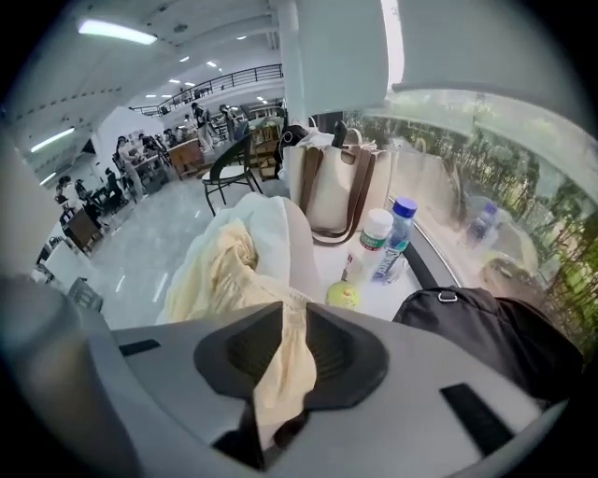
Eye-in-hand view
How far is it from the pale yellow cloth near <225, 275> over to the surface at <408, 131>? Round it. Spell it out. seventy-five centimetres
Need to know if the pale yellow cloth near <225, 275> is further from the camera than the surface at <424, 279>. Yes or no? no
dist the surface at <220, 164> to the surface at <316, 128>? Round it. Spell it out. one hundred five centimetres
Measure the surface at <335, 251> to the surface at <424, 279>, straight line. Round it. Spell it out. twenty-six centimetres
